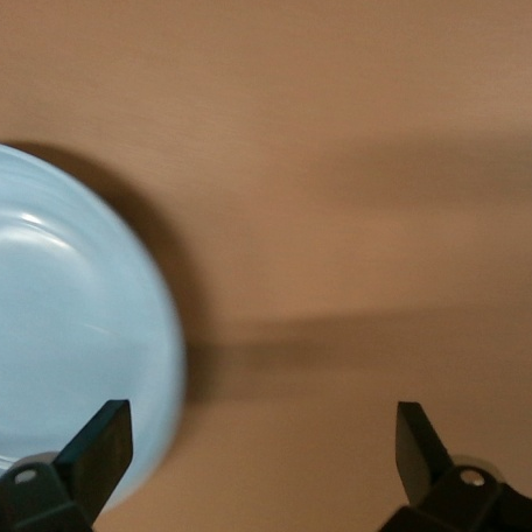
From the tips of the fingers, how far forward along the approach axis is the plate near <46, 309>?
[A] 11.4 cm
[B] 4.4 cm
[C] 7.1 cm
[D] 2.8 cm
[C]
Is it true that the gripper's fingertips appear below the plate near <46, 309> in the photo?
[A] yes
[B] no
[A]
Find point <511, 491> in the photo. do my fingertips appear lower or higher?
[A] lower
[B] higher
[B]
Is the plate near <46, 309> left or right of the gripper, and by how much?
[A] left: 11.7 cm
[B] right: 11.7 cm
[A]
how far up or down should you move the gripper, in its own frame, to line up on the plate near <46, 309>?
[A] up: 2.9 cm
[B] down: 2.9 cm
[A]
